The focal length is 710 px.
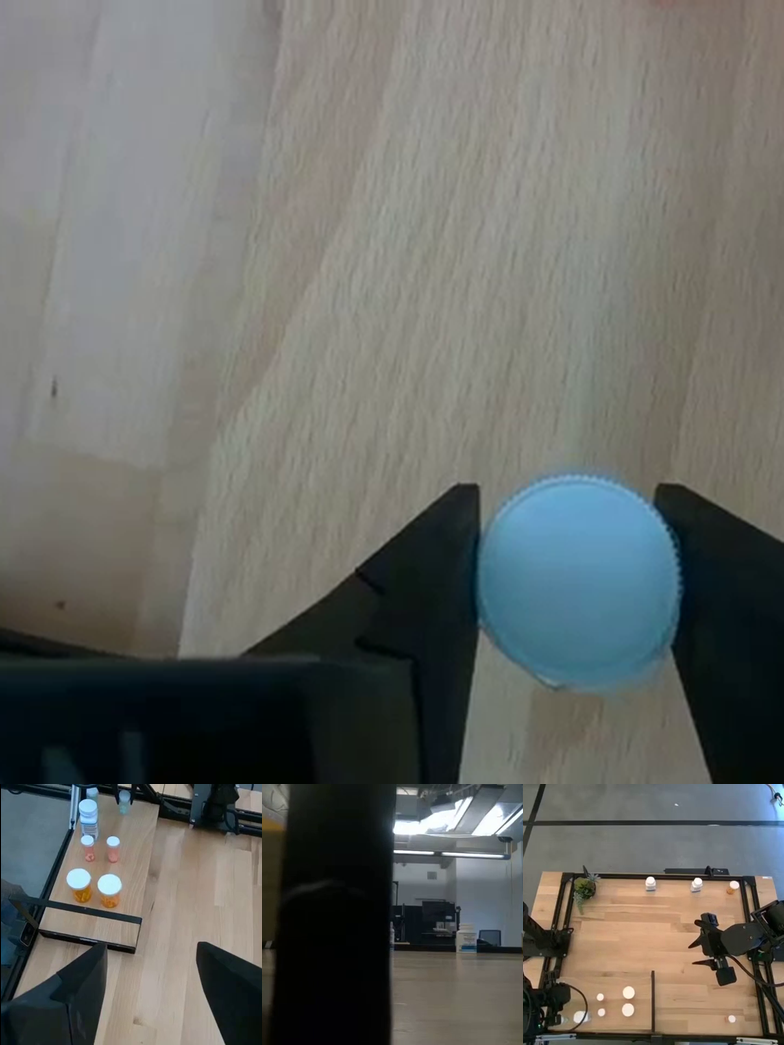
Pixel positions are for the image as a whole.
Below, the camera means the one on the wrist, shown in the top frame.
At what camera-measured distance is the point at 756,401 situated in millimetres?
149

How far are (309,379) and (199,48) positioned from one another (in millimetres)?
123

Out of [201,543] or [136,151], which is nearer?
[201,543]

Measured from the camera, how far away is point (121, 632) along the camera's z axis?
9.00 inches

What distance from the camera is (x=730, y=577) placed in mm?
69

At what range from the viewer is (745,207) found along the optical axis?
0.492 feet

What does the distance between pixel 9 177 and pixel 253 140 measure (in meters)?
0.08

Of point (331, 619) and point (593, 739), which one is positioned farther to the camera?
point (593, 739)

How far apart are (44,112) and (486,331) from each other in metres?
0.17

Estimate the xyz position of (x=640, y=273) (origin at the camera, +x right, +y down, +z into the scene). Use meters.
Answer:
(0.057, -0.027, 0.155)

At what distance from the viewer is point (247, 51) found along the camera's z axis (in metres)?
0.22

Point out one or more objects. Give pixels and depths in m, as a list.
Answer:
- pale round cap (577, 582): 0.086 m

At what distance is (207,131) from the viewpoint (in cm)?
22.6

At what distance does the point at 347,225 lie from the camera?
0.555ft

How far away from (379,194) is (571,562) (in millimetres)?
108

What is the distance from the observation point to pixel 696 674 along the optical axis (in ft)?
0.26

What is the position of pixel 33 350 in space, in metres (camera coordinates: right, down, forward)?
(-0.109, -0.013, 0.237)

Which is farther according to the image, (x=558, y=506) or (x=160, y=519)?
(x=160, y=519)
